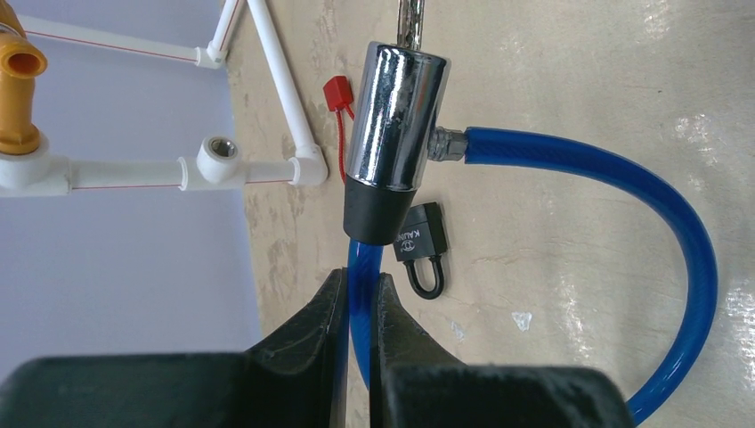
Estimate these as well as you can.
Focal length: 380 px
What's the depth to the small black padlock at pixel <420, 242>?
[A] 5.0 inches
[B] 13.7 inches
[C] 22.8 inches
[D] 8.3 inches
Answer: [B]
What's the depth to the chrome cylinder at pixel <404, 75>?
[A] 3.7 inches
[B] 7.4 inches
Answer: [A]
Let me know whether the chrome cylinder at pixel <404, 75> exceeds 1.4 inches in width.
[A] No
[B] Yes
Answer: [A]
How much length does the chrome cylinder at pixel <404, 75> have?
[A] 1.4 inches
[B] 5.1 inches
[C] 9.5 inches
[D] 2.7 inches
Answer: [A]
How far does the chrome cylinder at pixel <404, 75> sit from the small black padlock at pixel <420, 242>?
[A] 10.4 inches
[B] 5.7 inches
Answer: [A]
